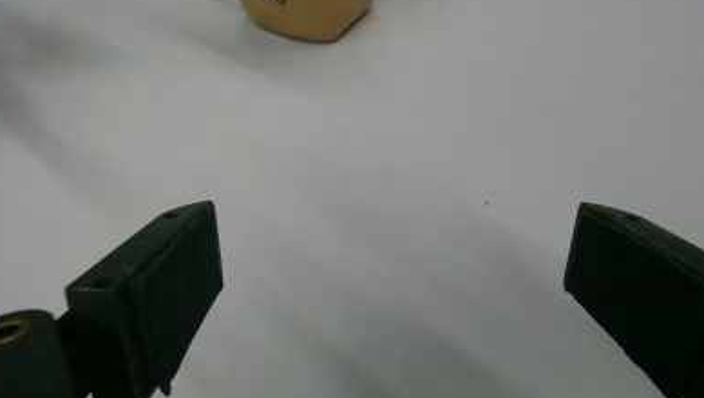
1. What's the camera's distance to the cup at <304, 9>?
about 21.4 cm
2. How far does the spot at <621, 232> lie from the point of view of this shot?
about 7.7 cm
3. Give me the difference in range between the spot at <192, 154> and the spot at <612, 335>, the first being farther.
about 10.9 cm
4. I'm trying to figure out if the spot at <60, 69> or the spot at <440, 189> is closer to the camera. Which?
the spot at <440, 189>
5. In terms of depth, which comes first from the camera: the spot at <263, 156> or the spot at <437, 56>?
the spot at <263, 156>
6. Based on this photo, what's the distance between the cup at <304, 9> and the spot at <192, 154>?
about 9.9 cm
